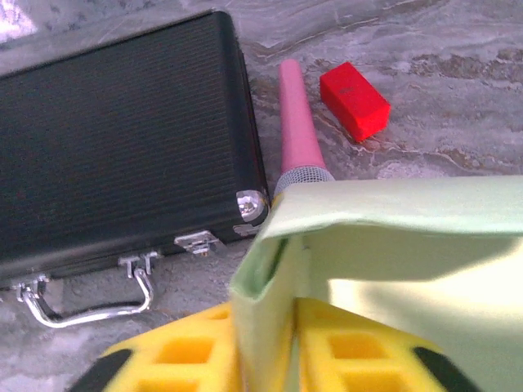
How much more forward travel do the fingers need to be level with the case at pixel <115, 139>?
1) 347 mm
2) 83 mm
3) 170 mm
3) 170 mm
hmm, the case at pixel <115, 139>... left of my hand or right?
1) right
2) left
2) left
